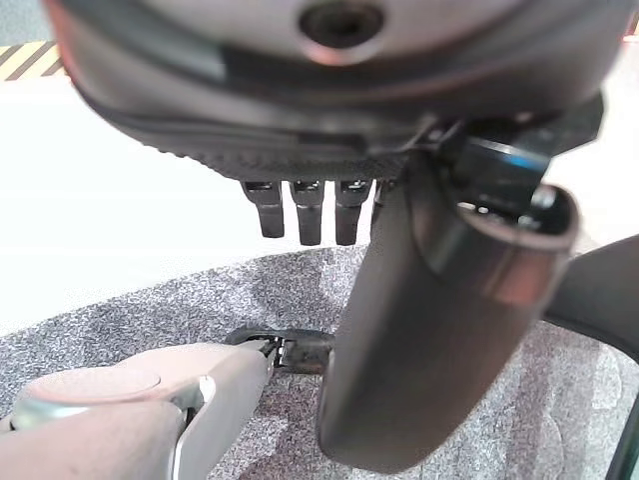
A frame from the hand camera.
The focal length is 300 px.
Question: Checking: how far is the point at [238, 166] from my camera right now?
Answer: approximately 0.077 m

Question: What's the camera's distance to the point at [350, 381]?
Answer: approximately 0.065 m

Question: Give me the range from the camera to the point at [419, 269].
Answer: approximately 0.050 m

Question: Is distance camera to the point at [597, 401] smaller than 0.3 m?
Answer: nope

